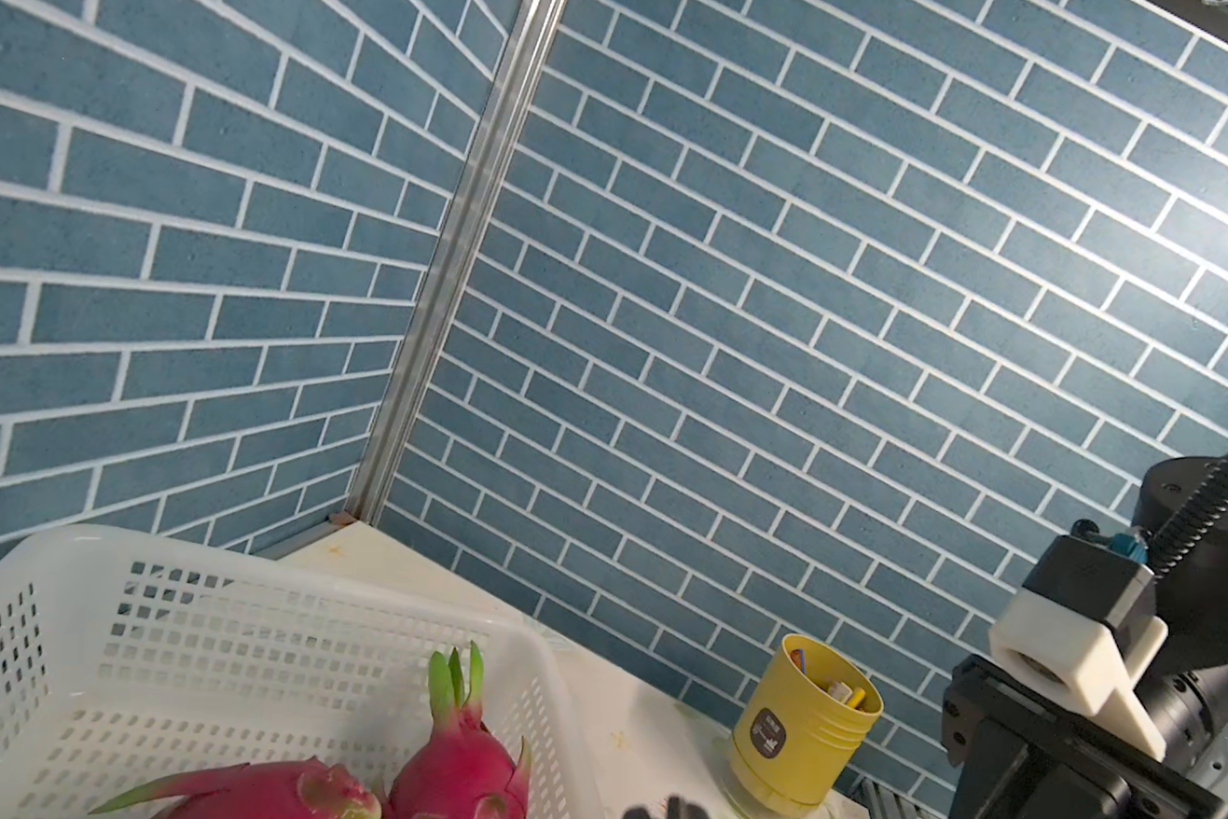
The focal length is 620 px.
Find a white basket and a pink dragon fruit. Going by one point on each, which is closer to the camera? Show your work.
White basket: pixel (125, 658), depth ≈ 42.2 cm
Pink dragon fruit: pixel (454, 809), depth ≈ 36.8 cm
Compare the depths: 36.8 < 42.2
Closer to the camera: pink dragon fruit
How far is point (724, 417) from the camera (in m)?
0.72
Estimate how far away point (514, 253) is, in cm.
71.8
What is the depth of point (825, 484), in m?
0.72
